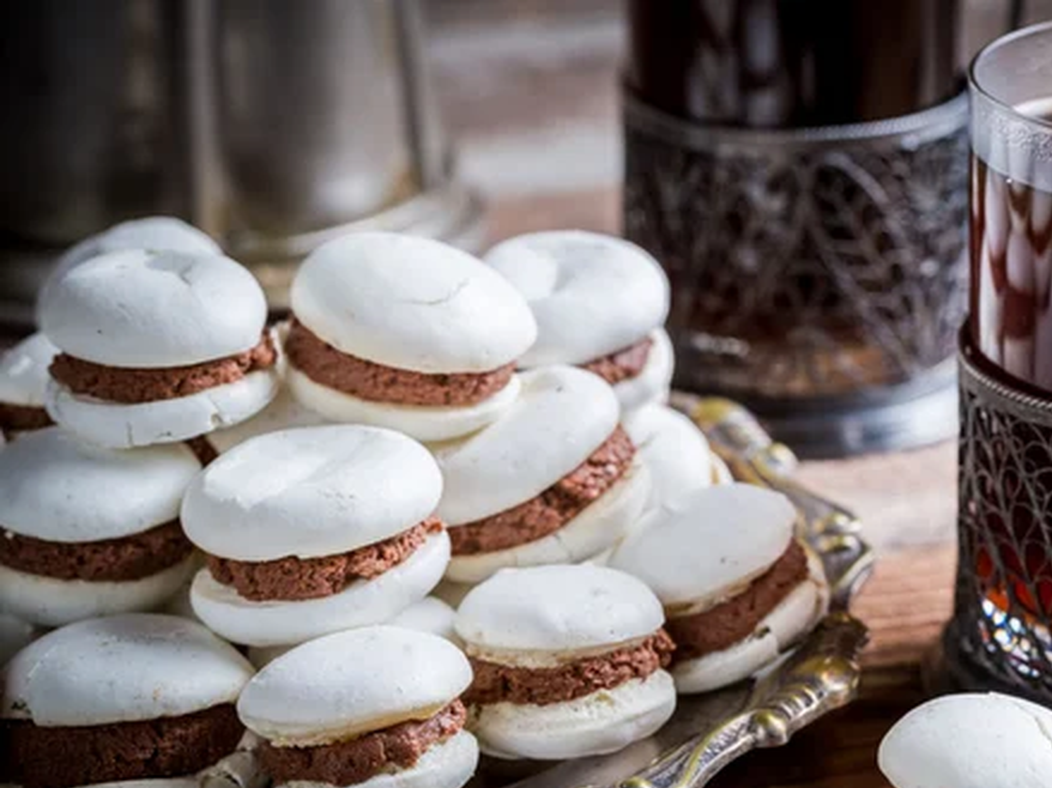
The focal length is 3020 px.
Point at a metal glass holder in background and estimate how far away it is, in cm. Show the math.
Position in the image: (811, 267)
Edges: (633, 99), (954, 429)
Size in pixels = √((954 - 633)² + (429 - 99)²) = 460 px
Physical size ≈ 10.3 cm
Distance from the camera = focal length · physical size / size in pixels = 3020 · 10.3 / 460 = 67.6 cm
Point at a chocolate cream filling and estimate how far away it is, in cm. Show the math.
Position in the image: (319, 568)
Edges: (216, 580), (442, 530)
Size in pixels = √((442 - 216)² + (580 - 530)²) = 231 px
Physical size ≈ 3.9 cm
Distance from the camera = focal length · physical size / size in pixels = 3020 · 3.9 / 231 = 51.0 cm
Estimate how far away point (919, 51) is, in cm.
65.6
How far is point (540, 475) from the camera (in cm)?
52.6
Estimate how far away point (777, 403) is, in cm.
68.1
